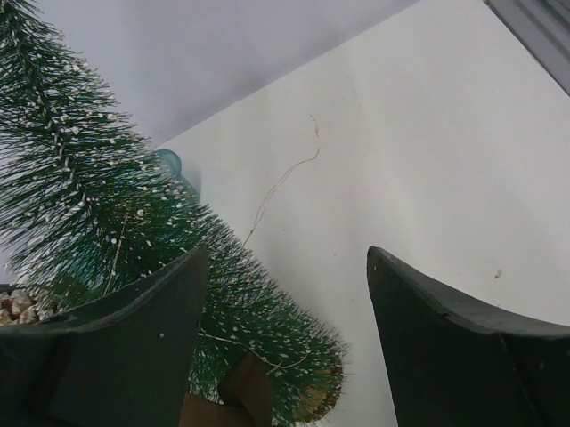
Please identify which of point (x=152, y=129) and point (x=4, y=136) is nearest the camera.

Point (x=4, y=136)

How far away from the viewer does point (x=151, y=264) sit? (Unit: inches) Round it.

6 in

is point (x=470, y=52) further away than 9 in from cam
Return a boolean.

True

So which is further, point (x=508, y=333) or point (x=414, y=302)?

Point (x=414, y=302)

